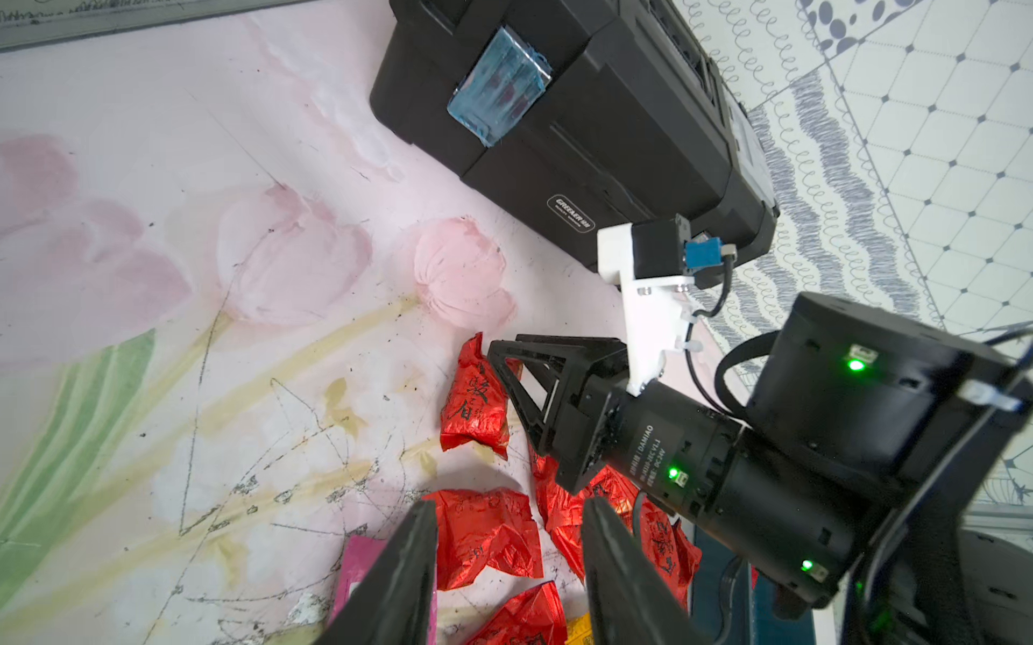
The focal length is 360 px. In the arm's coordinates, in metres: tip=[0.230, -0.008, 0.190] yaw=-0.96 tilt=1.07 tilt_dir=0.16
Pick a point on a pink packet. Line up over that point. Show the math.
Pink packet: pixel (363, 549)
Where the gripper would land: (330, 505)
Gap right in the picture ≈ 0.021 m
Gap up in the picture ≈ -0.023 m
Picture right, in the arm's axes = (cos(yaw), sin(yaw)) = (cos(-0.96), sin(-0.96)) = (0.574, -0.819)
Picture up, in the arm's axes = (-sin(yaw), cos(yaw)) = (0.819, 0.574)
Move = gap right · picture right + gap up · picture up = 0.021 · (0.574, -0.819) + (-0.023) · (0.819, 0.574) = (-0.007, -0.030) m
New position = tip + move = (0.230, -0.008) + (-0.007, -0.030) = (0.223, -0.038) m
Length of the move = √((-0.007)² + (-0.030)²) = 0.031 m
Lined up already (within 0.02 m)? 0.031 ≥ 0.02, so no
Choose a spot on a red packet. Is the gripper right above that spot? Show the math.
Red packet: pixel (486, 522)
Where the gripper would land: (330, 505)
Gap right in the picture ≈ 0.087 m
Gap up in the picture ≈ -0.011 m
Picture right, in the arm's axes = (cos(yaw), sin(yaw)) = (cos(-0.96), sin(-0.96)) = (0.574, -0.819)
Picture up, in the arm's axes = (-sin(yaw), cos(yaw)) = (0.819, 0.574)
Move = gap right · picture right + gap up · picture up = 0.087 · (0.574, -0.819) + (-0.011) · (0.819, 0.574) = (0.041, -0.078) m
New position = tip + move = (0.230, -0.008) + (0.041, -0.078) = (0.271, -0.086) m
Length of the move = √(0.041² + (-0.078)²) = 0.088 m
Lined up (within 0.02 m)? 0.088 ≥ 0.02, so no
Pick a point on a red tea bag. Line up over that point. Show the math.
Red tea bag: pixel (475, 406)
Where the gripper would land: (330, 505)
Gap right in the picture ≈ 0.078 m
Gap up in the picture ≈ 0.060 m
Picture right, in the arm's axes = (cos(yaw), sin(yaw)) = (cos(-0.96), sin(-0.96)) = (0.574, -0.819)
Picture up, in the arm's axes = (-sin(yaw), cos(yaw)) = (0.819, 0.574)
Move = gap right · picture right + gap up · picture up = 0.078 · (0.574, -0.819) + 0.060 · (0.819, 0.574) = (0.094, -0.029) m
New position = tip + move = (0.230, -0.008) + (0.094, -0.029) = (0.324, -0.037) m
Length of the move = √(0.094² + (-0.029)²) = 0.098 m
Lined up already (within 0.02 m)? 0.098 ≥ 0.02, so no
